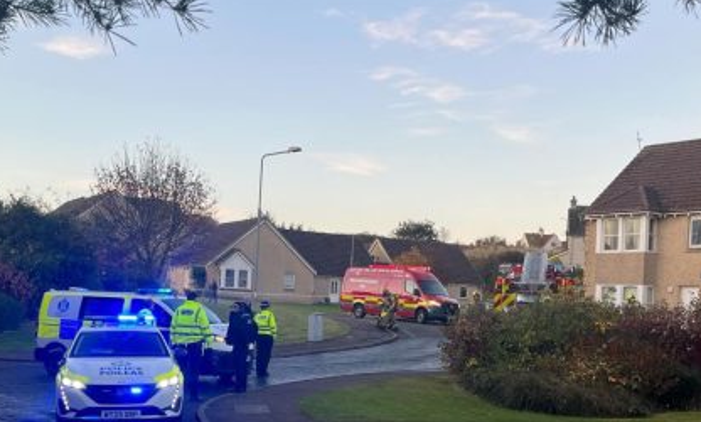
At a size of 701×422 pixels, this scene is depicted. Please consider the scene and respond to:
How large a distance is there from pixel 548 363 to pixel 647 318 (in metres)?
2.74

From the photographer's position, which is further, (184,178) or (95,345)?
(184,178)

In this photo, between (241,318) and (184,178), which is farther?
(184,178)

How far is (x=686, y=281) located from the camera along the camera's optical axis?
3743 centimetres

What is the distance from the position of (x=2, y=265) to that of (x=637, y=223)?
969 inches

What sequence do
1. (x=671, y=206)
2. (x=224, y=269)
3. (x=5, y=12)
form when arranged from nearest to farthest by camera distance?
(x=5, y=12)
(x=671, y=206)
(x=224, y=269)

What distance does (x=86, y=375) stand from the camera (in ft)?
46.6

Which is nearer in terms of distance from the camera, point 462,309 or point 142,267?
point 462,309

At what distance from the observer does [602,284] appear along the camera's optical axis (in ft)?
132

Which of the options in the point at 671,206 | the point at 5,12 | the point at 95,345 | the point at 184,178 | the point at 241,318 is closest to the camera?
the point at 5,12

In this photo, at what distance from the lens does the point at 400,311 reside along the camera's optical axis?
1900 inches

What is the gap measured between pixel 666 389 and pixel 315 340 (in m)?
17.2

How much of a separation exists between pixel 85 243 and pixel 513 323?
23862mm

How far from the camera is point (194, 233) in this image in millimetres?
45836

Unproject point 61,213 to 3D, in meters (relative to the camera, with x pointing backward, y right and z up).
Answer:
(-40.41, -12.01, -0.11)

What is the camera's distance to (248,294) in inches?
2805

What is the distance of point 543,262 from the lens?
32951 millimetres

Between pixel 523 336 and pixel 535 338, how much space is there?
252mm

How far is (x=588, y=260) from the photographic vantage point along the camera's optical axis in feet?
135

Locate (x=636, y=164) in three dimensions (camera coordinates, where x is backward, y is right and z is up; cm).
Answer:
(-4261, 1230, 199)

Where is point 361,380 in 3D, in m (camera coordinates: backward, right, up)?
(-20.90, 0.23, -3.62)

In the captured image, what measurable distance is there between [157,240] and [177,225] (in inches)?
45.0

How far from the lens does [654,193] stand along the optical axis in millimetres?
39425
